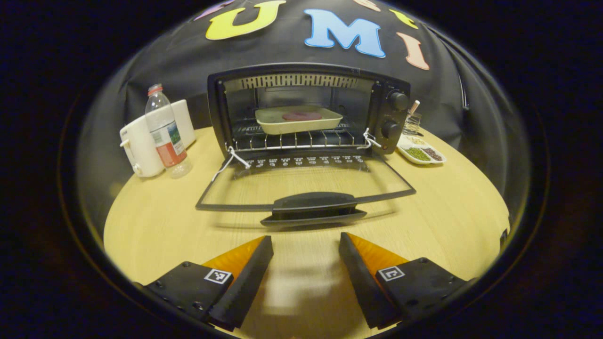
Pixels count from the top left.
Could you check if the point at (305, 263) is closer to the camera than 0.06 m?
Nope
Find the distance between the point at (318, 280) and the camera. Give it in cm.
11.1 cm
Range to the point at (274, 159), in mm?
276 mm
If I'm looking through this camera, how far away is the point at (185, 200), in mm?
200 mm
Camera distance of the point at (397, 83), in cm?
17.8 cm
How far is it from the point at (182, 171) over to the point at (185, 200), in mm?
98 mm
